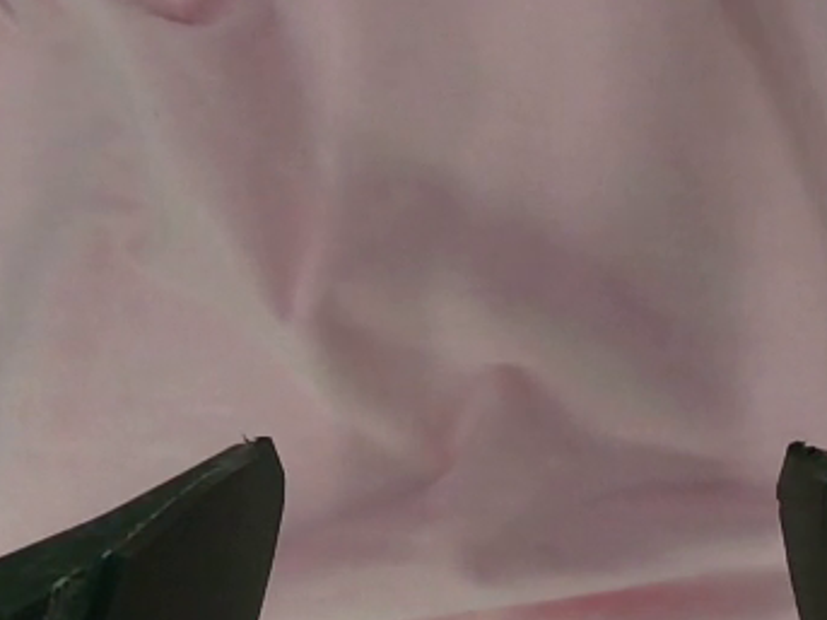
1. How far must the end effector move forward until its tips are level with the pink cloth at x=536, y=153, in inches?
3.3in
